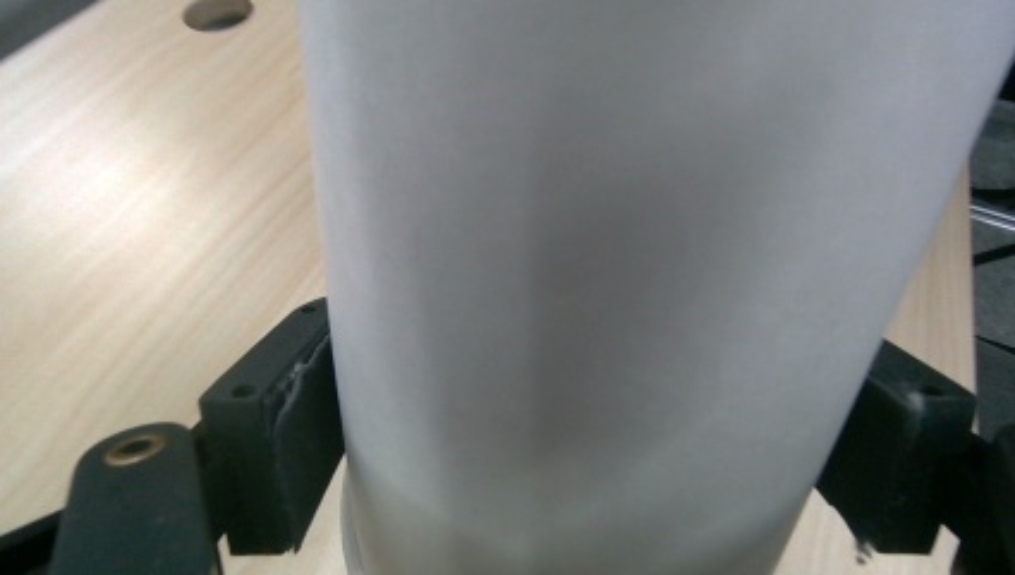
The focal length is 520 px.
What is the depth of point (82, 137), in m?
0.31
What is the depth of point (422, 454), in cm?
6.3
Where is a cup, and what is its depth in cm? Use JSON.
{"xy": [623, 262], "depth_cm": 4.6}
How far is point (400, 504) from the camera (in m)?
0.07
